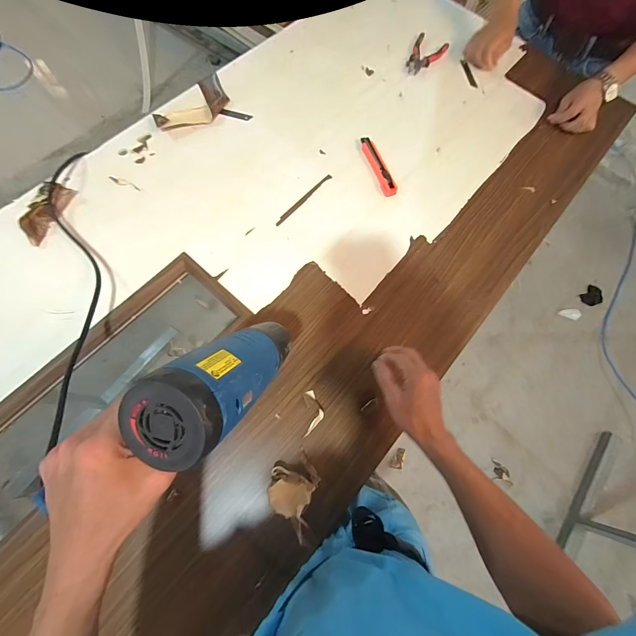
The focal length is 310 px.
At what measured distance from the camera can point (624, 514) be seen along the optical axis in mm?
1367

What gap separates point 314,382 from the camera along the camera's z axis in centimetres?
52.4

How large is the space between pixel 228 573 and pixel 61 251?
61.6 centimetres

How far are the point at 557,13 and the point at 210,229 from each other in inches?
45.37

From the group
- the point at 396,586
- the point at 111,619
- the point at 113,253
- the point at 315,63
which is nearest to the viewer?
the point at 396,586

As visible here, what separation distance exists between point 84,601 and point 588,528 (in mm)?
1753

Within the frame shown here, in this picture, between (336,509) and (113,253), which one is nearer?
(336,509)

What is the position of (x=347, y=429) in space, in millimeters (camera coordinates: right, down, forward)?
(49, 181, 503)

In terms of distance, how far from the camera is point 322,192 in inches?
25.91

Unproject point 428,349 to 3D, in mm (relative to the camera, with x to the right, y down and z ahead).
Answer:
(200, 56, 558)

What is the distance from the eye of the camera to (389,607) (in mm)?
267

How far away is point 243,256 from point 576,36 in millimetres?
1138

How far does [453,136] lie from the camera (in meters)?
0.745

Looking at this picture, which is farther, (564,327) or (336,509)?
(564,327)

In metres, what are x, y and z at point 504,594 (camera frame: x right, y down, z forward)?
(0.198, 0.294, 0.328)

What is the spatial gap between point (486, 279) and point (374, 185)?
0.303 m

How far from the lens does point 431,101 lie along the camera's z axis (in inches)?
30.61

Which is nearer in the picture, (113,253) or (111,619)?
(111,619)

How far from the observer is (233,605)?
17.00 inches

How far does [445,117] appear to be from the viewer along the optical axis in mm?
764

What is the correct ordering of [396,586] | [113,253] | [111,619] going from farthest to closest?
[113,253] > [111,619] > [396,586]

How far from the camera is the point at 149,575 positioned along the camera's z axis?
1.405ft

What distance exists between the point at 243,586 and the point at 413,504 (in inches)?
39.43
